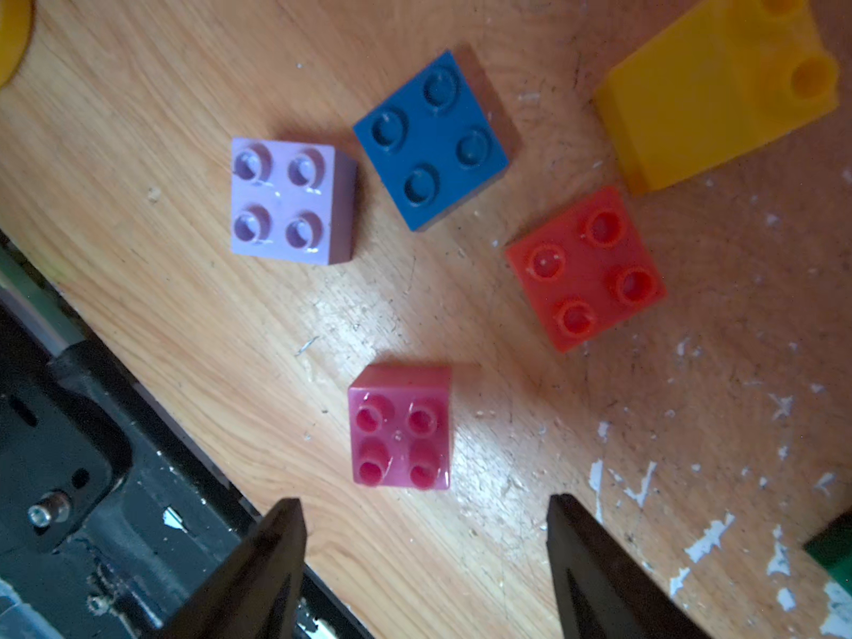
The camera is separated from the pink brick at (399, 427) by 0.109 m.
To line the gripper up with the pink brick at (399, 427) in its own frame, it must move 0.010 m up.
